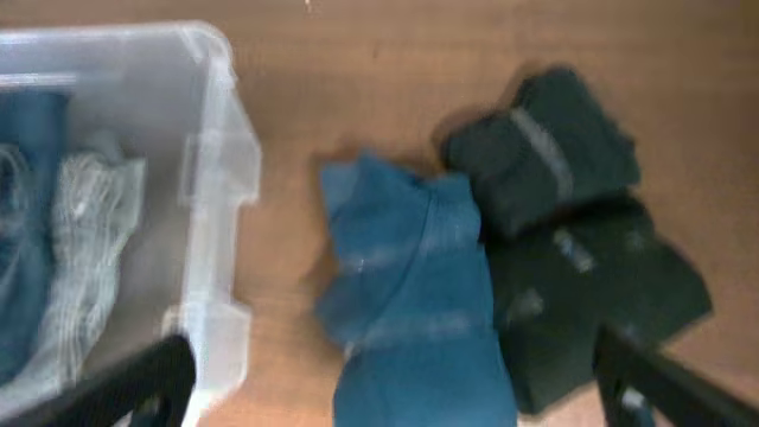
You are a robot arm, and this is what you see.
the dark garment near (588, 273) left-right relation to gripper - right
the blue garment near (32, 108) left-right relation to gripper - left
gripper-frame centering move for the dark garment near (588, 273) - right: 0.16m, down: 0.09m
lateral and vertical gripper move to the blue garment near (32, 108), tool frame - left: 0.27m, up: 0.02m
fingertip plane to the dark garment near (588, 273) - 0.17m
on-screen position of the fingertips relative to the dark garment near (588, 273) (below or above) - below
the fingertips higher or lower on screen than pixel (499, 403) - higher
